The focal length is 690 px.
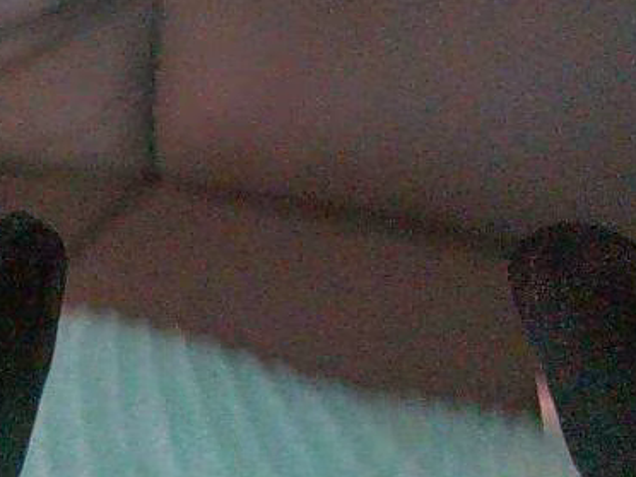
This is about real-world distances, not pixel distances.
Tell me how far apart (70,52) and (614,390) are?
64.8 cm

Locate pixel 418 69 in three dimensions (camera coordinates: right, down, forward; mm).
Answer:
(74, -128, 525)

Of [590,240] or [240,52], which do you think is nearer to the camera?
[590,240]

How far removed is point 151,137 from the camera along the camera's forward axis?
2.210 ft

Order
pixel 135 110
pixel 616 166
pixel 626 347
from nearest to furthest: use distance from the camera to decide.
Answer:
1. pixel 626 347
2. pixel 616 166
3. pixel 135 110

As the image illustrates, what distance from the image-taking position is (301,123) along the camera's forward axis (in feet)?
1.89

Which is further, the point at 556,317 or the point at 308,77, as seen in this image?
the point at 308,77

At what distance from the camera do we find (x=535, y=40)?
494mm

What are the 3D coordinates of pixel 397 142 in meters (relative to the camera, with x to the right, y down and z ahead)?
(0.061, -0.075, 0.548)

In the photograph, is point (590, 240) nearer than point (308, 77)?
Yes

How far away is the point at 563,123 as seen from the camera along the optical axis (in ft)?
1.65

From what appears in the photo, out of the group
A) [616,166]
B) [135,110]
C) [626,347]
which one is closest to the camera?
[626,347]

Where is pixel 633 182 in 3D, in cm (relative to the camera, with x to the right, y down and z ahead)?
(21.5, -4.0, 50.2)

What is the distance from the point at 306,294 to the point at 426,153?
0.14m

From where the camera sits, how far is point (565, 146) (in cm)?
50.8

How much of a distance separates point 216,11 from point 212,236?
0.20m

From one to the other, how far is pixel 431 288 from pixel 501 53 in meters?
0.17

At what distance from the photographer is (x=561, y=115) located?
0.50 meters

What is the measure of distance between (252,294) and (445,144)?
185 mm

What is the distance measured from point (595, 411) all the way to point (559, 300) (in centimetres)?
1.4

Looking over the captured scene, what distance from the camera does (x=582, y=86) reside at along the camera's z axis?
1.619 ft

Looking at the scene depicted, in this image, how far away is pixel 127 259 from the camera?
0.57 m

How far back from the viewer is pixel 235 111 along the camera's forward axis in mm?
600
